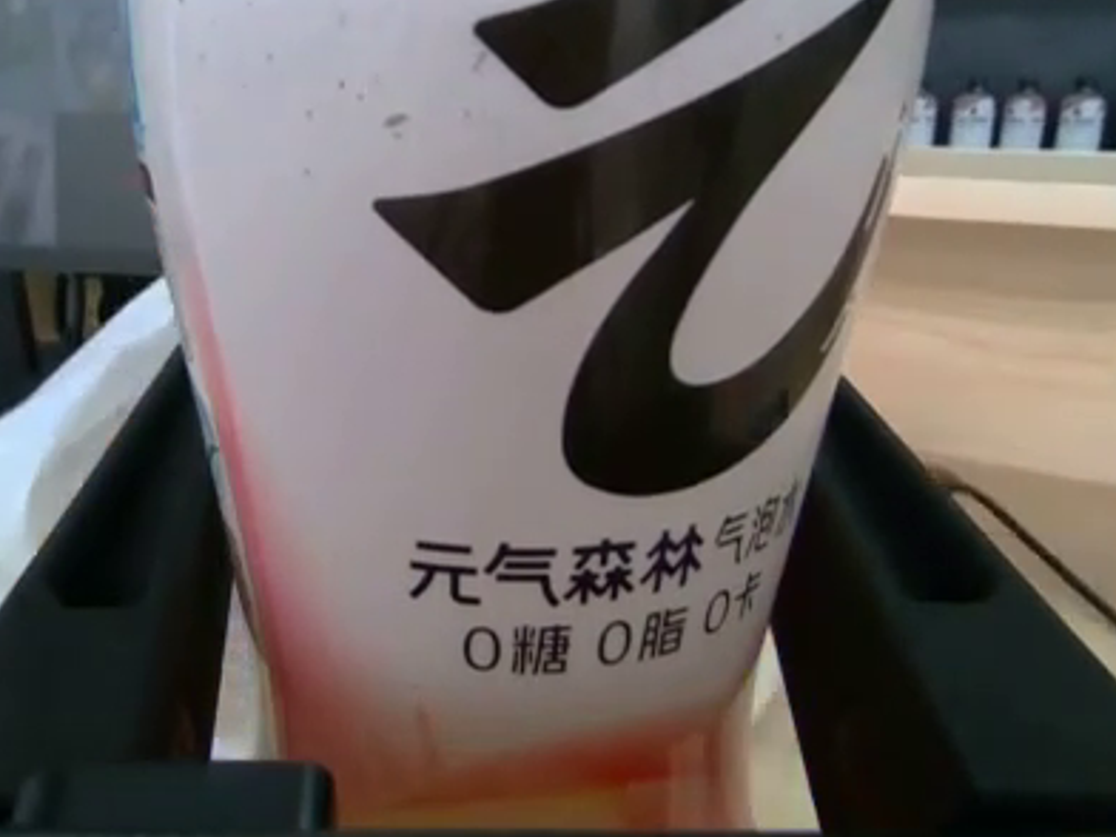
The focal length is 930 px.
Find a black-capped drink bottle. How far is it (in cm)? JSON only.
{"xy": [522, 135], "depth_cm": 6.2}
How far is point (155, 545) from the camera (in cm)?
9.0
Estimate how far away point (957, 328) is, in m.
0.535
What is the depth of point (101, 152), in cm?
59.8
